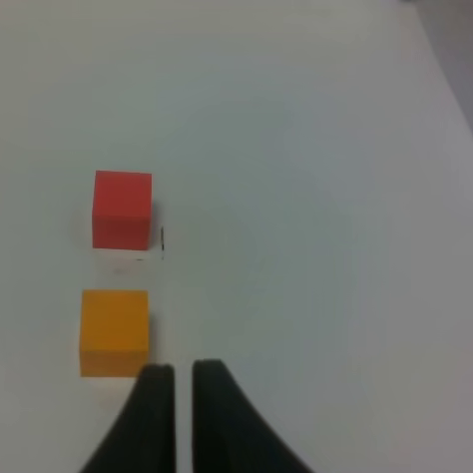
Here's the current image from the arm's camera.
For the red cube at pixel (121, 215) versus the orange cube at pixel (114, 316) in the camera frame, the vertical direction is up.
Compared with the red cube at pixel (121, 215), the jaws are further to the right in the image.
The sideways direction that takes the gripper toward the orange cube at pixel (114, 316) is left.
